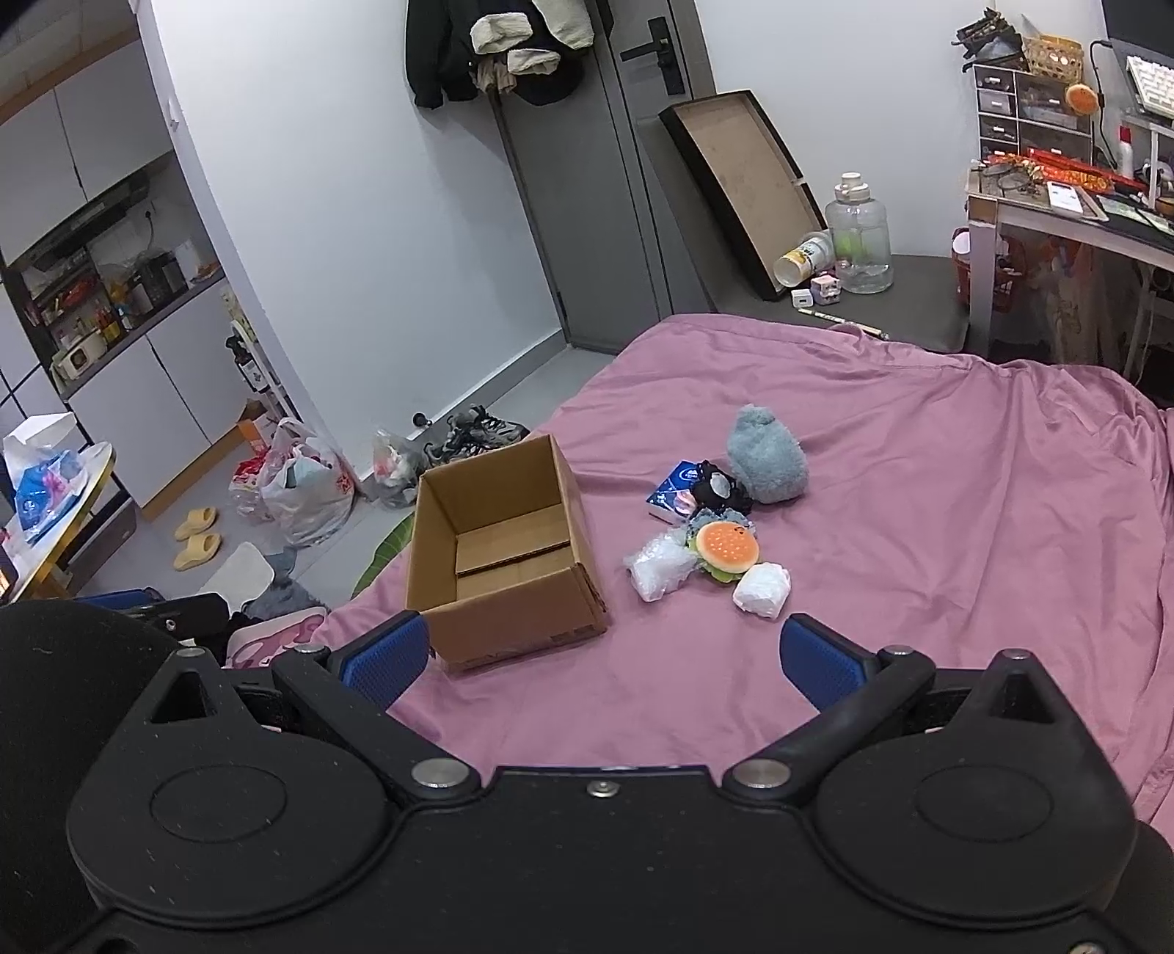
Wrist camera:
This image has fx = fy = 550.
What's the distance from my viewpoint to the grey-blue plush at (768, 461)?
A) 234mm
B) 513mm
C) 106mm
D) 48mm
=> B
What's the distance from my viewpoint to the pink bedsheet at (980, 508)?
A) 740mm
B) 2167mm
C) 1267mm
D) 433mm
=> D
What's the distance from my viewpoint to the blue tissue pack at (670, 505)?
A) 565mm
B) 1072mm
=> A
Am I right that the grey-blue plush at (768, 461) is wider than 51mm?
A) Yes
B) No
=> A
